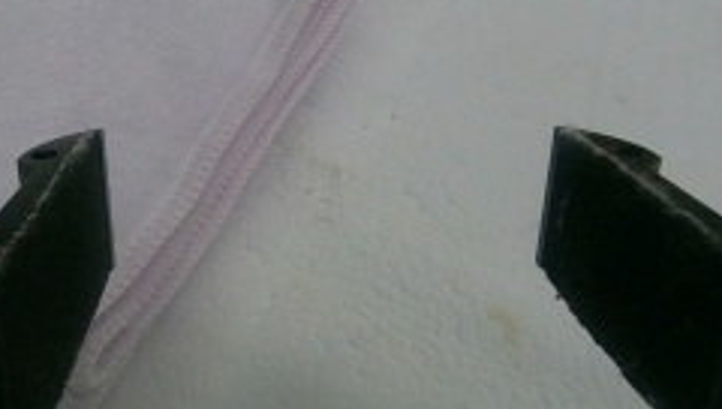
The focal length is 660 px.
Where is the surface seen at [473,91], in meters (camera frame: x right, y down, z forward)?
(0.035, -0.037, 0.217)

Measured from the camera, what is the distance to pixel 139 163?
18.0cm

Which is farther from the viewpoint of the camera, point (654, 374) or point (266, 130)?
point (266, 130)

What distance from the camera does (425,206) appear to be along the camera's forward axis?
0.187m

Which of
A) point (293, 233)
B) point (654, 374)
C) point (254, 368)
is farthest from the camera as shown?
point (293, 233)

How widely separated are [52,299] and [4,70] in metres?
0.148

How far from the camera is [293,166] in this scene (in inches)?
7.41

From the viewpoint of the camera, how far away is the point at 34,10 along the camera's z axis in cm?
20.5

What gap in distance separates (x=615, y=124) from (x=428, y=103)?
0.190ft

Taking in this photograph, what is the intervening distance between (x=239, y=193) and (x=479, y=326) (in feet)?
0.230

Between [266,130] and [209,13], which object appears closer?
[266,130]

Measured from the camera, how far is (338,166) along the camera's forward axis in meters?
0.191

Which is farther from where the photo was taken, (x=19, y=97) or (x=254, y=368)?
(x=19, y=97)

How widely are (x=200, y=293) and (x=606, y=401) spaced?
96mm

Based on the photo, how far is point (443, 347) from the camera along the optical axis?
16.3 centimetres

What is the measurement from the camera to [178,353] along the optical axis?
15.1 centimetres

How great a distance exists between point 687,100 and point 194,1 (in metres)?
0.166

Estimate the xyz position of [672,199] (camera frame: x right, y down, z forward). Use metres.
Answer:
(0.036, -0.001, 0.084)

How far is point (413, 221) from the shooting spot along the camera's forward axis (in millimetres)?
183

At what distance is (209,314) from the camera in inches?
6.20

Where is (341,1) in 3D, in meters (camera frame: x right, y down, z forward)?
(-0.007, -0.067, 0.212)

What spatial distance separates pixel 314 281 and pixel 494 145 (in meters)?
0.073

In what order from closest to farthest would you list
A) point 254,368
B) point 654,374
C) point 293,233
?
1. point 654,374
2. point 254,368
3. point 293,233
